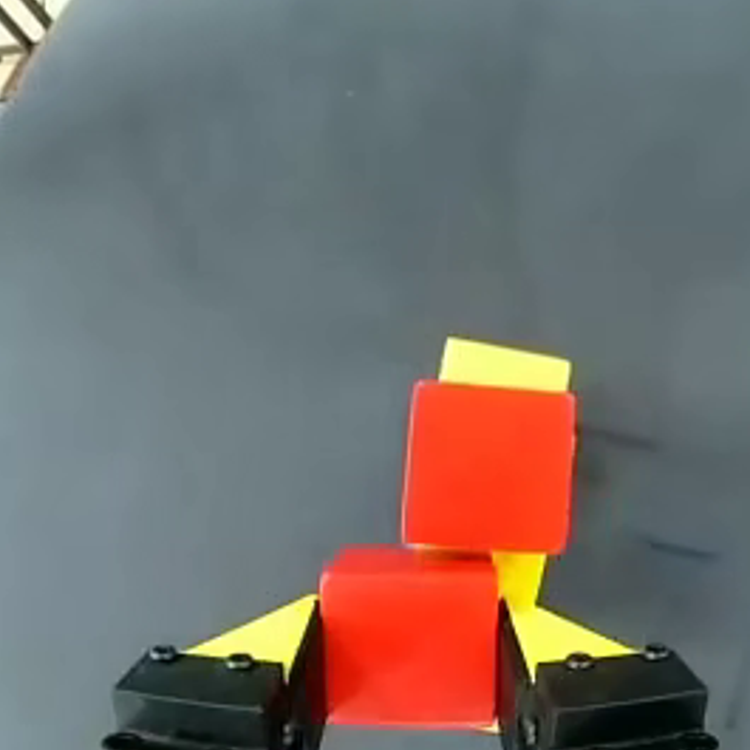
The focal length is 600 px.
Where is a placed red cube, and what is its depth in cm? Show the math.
Location: (491, 451)
Endpoints: (406, 462), (569, 474)
Size in pixels = √((569 − 406)² + (474 − 462)²) = 163 px
Physical size ≈ 3.0 cm
Depth = focal length × physical size / size in pixels = 600 × 3.0 / 163 = 11.0 cm
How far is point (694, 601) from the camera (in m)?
0.208
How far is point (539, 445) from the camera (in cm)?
10.6
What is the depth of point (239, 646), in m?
0.088
